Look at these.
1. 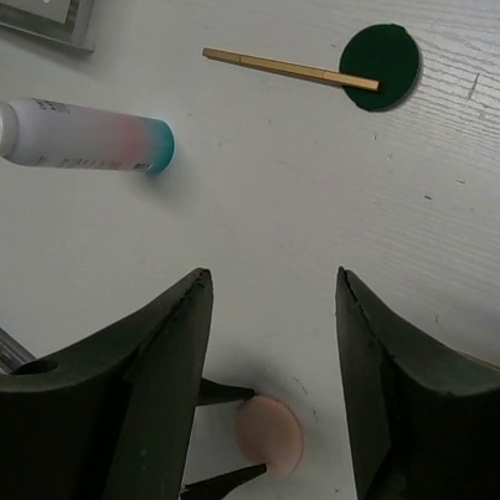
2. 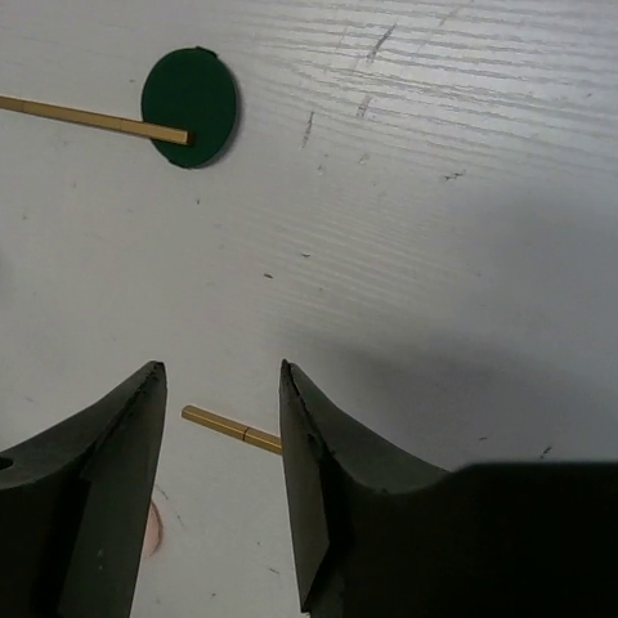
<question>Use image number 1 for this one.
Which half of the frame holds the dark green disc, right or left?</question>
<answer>Right.</answer>
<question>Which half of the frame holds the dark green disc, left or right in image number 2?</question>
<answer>Left.</answer>
